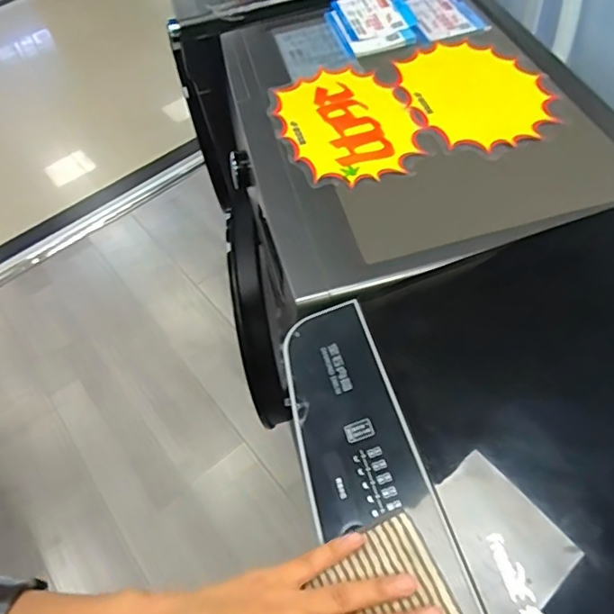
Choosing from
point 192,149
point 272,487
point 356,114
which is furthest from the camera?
point 192,149

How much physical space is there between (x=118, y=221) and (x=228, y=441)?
115.5 cm

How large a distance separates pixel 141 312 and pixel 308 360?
1.527 meters

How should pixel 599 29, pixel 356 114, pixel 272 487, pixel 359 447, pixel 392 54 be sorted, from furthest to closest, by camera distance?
pixel 272 487, pixel 599 29, pixel 392 54, pixel 356 114, pixel 359 447

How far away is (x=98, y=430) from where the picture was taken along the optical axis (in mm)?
1576

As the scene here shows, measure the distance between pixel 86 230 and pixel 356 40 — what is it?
1.692 m

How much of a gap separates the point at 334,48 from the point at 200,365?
108.4 cm

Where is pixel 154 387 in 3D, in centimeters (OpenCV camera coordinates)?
(-47.4, 25.0, 163.0)

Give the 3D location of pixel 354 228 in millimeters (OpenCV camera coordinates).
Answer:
(51, -86, 570)

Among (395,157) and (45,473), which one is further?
(45,473)

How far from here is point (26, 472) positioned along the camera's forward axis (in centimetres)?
154.6

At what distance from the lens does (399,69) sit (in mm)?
757

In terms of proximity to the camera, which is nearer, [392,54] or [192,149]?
[392,54]

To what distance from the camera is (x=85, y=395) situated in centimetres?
167.6

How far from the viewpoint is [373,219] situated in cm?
57.8

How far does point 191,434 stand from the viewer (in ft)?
5.048

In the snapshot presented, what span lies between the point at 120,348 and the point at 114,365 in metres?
0.066

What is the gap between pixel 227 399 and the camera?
154.3 cm

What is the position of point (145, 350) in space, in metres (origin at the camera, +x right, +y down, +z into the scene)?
(-0.542, 0.146, 1.759)

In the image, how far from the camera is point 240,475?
4.815 ft

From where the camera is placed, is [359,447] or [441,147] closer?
[359,447]

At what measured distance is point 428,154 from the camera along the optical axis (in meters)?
0.633

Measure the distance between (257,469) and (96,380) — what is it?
0.629m
